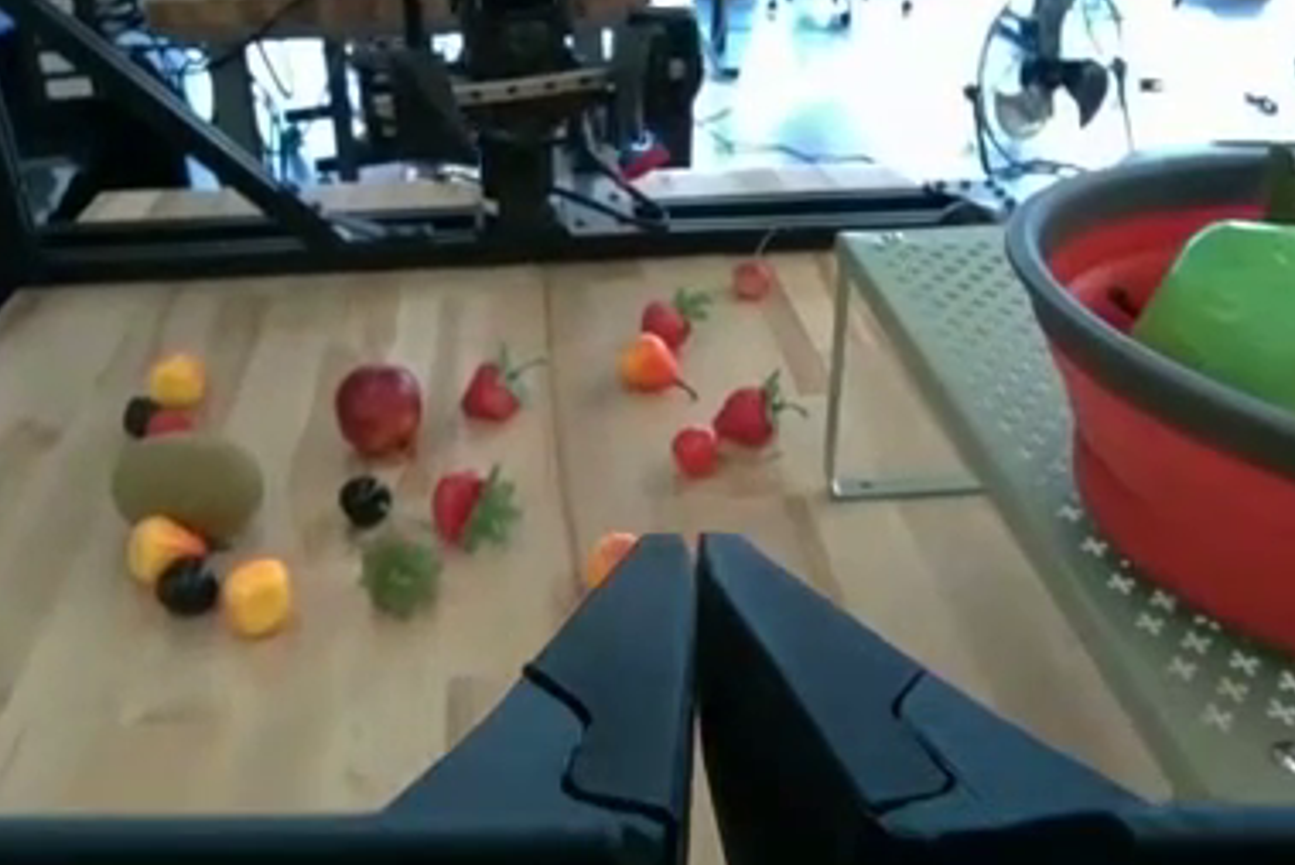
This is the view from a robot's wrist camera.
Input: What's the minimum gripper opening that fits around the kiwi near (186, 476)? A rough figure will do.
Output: 0.04 m
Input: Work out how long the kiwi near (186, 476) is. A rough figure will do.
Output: 0.07 m
